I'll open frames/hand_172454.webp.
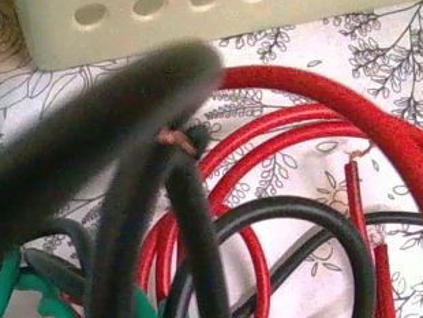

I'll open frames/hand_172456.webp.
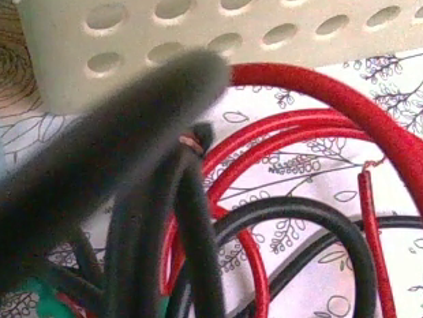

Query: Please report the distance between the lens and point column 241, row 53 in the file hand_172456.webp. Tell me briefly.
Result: Depth: 139 mm.
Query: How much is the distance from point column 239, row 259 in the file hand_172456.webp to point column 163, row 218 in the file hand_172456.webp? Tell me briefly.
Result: About 88 mm apart.
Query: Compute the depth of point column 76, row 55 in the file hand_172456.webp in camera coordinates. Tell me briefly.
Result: Looks like 116 mm.
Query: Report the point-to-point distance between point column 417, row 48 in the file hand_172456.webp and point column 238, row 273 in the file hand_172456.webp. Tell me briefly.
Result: I'd say 95 mm.
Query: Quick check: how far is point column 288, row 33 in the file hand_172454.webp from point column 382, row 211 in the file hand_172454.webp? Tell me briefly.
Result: 60 mm or so.
